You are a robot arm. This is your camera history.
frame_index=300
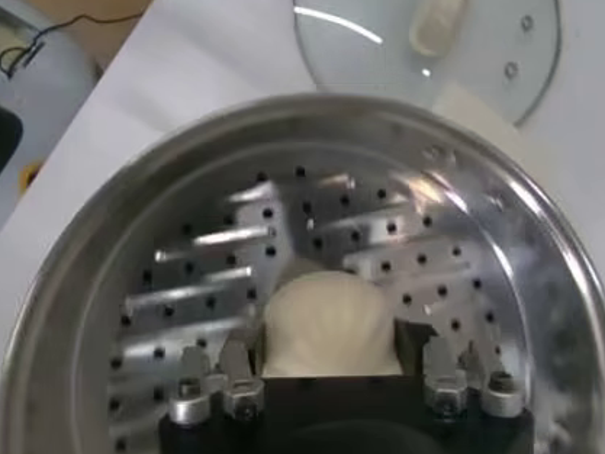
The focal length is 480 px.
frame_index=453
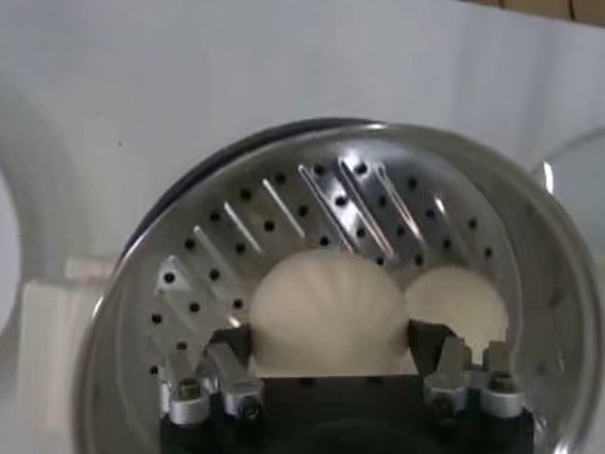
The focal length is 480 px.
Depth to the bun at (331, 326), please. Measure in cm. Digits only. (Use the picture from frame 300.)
22.4

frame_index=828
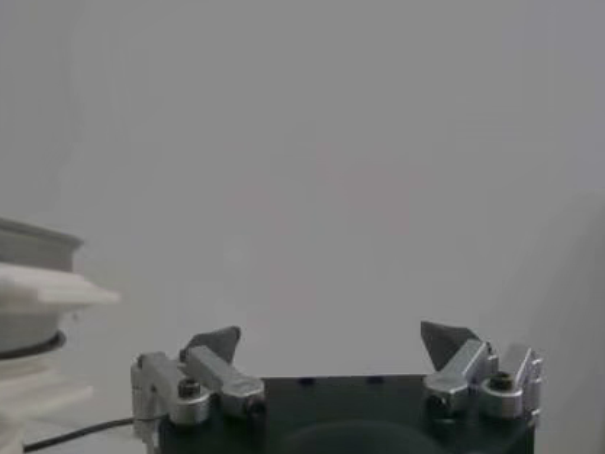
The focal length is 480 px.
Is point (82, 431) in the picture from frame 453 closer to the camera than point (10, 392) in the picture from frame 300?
no

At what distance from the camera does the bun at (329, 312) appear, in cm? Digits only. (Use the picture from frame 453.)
22.6

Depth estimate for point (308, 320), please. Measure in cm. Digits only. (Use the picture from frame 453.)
22.5

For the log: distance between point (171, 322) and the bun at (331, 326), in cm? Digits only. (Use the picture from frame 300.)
11.1

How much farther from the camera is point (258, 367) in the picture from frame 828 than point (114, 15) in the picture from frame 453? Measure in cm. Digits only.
23.7

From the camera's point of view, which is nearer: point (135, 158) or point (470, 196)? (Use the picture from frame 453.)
point (470, 196)

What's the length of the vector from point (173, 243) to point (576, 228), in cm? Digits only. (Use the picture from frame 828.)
56.7

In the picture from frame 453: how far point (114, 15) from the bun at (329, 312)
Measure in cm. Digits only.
30.9

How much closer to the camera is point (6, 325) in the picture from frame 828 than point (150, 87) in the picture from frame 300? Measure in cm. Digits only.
14.6

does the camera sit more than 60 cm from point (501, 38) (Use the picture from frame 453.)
no

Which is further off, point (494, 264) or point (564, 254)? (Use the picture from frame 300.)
point (494, 264)

